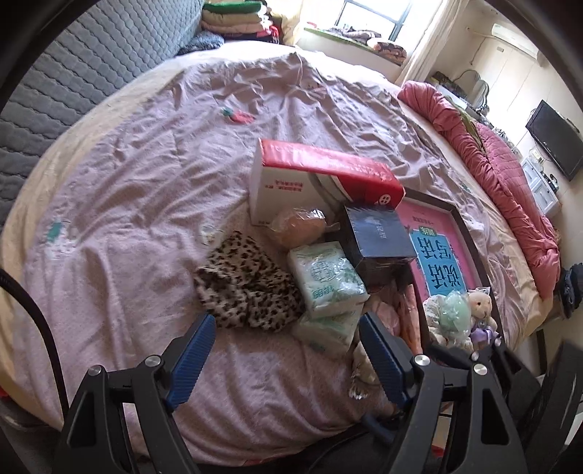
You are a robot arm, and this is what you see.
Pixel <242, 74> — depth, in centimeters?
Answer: 45 centimeters
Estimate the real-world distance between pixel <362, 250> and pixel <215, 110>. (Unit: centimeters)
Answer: 39 centimeters
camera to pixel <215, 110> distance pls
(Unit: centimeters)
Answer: 36 centimeters
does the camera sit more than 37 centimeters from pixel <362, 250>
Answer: no
